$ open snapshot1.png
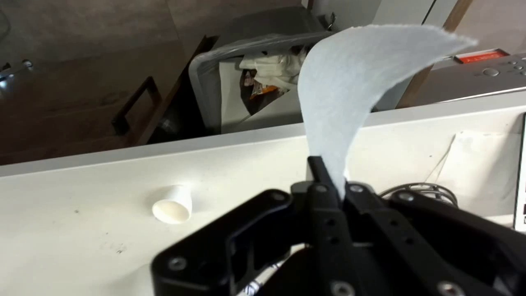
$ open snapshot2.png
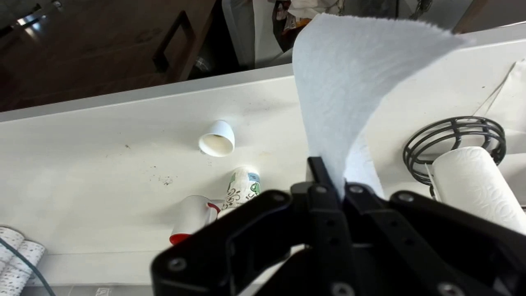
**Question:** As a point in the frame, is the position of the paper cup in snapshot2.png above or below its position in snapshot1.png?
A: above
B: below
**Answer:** A

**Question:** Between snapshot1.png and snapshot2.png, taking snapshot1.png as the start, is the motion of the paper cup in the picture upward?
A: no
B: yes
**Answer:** B

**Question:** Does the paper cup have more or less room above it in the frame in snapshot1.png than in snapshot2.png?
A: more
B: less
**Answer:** A

